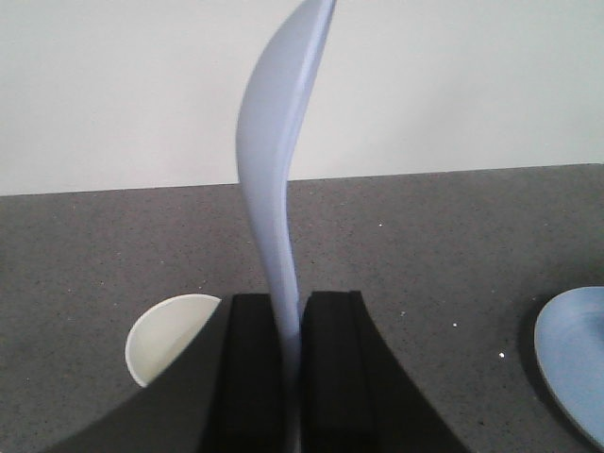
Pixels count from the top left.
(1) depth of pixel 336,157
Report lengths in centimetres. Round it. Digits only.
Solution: 73
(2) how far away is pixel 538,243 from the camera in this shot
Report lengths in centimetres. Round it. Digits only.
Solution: 65
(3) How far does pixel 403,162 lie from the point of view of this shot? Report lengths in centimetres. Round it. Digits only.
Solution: 76
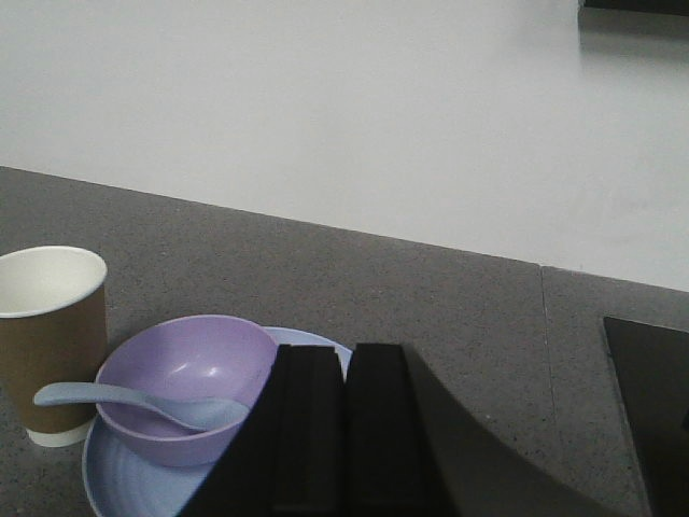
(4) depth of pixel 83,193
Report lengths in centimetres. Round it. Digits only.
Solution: 80
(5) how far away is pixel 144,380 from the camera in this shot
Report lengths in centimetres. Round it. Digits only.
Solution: 43
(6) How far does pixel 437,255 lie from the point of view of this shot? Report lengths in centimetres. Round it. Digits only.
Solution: 69
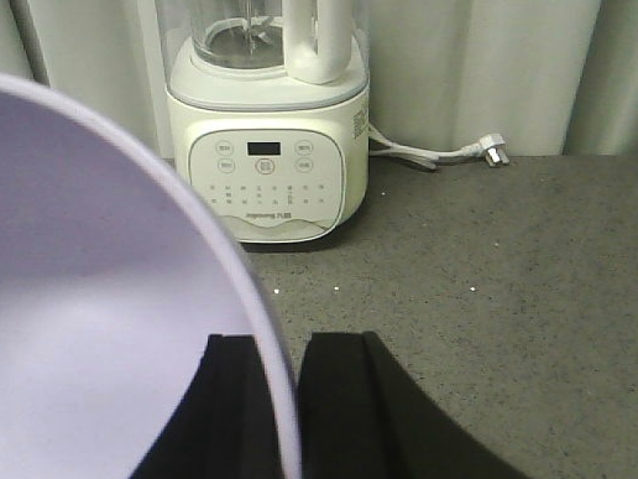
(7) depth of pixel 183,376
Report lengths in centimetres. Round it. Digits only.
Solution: 15
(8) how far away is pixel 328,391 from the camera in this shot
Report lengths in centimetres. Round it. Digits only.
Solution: 10
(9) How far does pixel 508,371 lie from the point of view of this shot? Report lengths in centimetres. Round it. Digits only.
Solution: 52
